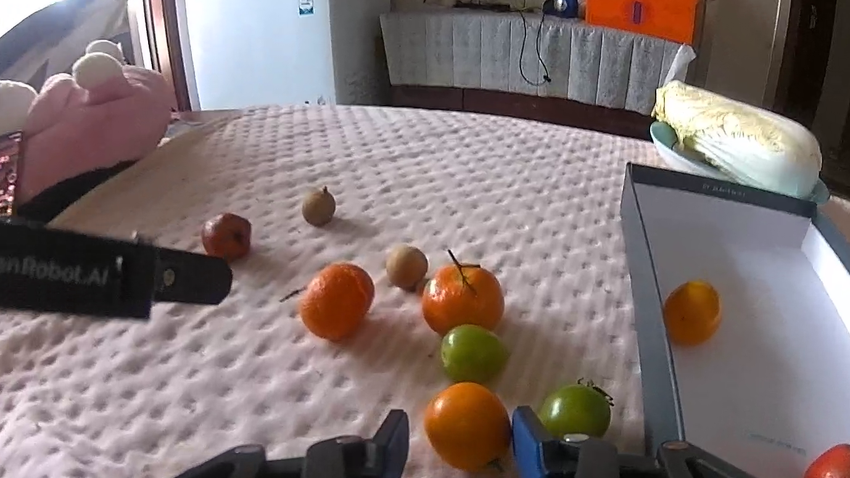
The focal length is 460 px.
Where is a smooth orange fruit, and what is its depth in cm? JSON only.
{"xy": [466, 423], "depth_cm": 13.8}
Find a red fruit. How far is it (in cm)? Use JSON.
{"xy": [226, 236], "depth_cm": 27.0}
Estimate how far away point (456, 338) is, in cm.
20.1
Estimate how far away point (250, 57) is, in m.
1.624
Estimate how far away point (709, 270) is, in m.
0.274
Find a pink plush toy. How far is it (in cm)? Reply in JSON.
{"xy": [103, 116], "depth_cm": 35.9}
